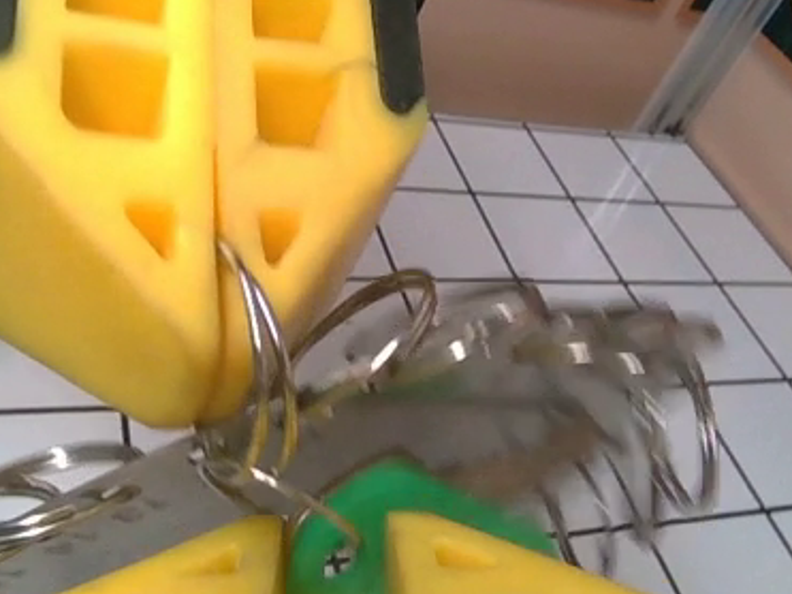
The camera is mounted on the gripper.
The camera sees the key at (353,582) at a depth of 8.9 centimetres.
